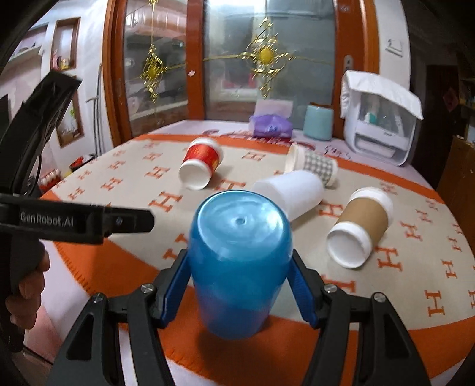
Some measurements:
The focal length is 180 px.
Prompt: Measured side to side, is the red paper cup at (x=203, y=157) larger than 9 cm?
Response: No

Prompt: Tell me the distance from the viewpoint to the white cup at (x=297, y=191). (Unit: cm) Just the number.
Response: 21.5

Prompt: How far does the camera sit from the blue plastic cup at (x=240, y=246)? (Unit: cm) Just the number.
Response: 8.6

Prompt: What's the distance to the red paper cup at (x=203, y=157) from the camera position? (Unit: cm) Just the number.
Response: 29.1

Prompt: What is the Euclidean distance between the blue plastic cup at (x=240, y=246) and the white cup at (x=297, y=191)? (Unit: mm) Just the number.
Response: 152

